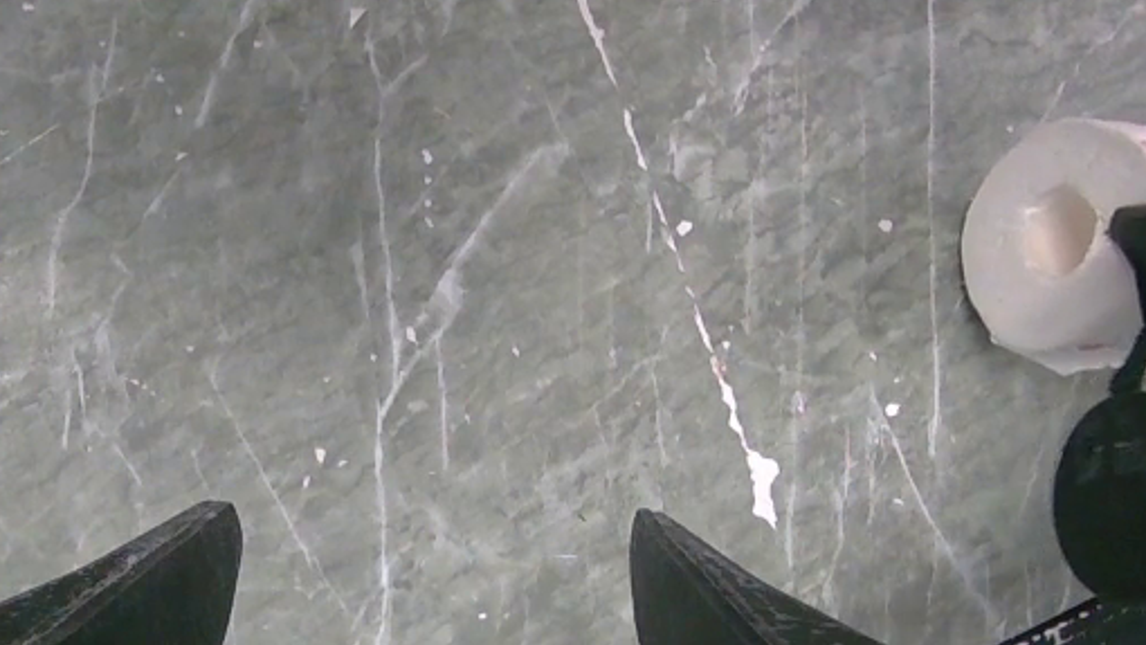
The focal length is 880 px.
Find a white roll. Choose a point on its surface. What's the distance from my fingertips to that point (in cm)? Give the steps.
Where the fingertips would meet: pixel (474, 533), depth: about 14.9 cm
White roll: pixel (1046, 275), depth: about 39.8 cm
Ahead = object depth - fingertip depth = 39.8 - 14.9 = 24.9 cm
Right of the fingertips: about 26.3 cm
Down from the fingertips: about -8.6 cm
Distance = sqrt(ahead^2 + right^2 + down^2) = sqrt(24.9^2 + 26.3^2 + (-8.6)^2) = 37.2 cm
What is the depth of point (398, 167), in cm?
40.1
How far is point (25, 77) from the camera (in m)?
0.371
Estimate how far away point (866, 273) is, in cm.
44.6
